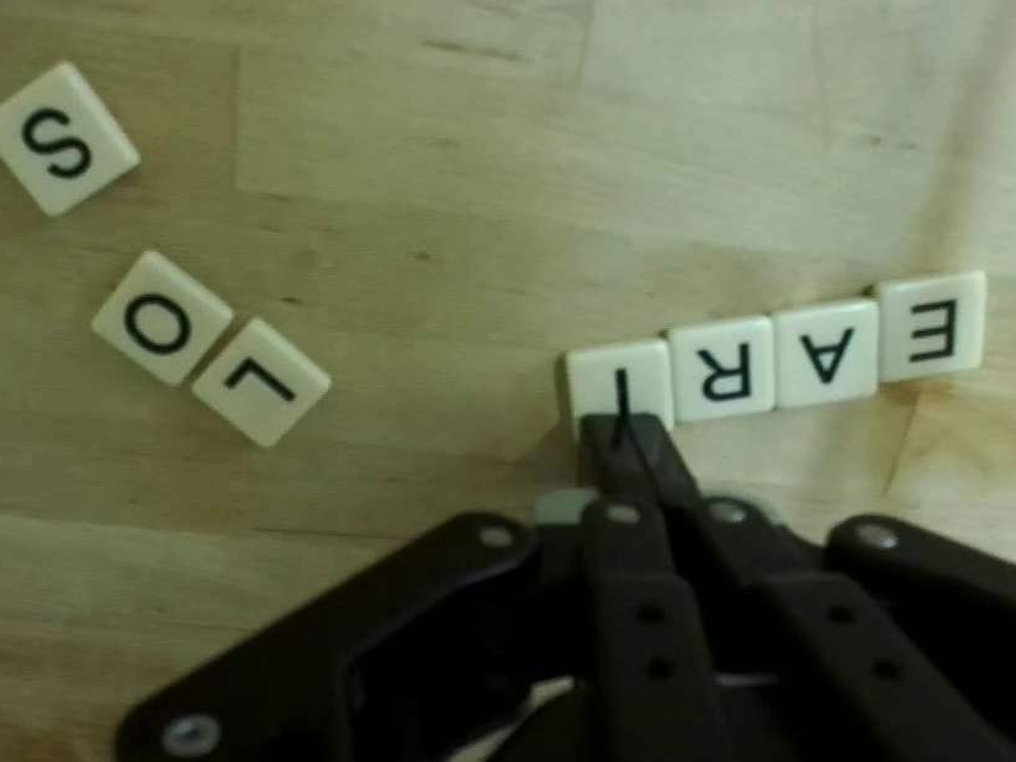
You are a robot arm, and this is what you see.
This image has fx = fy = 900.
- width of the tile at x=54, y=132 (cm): 1.9
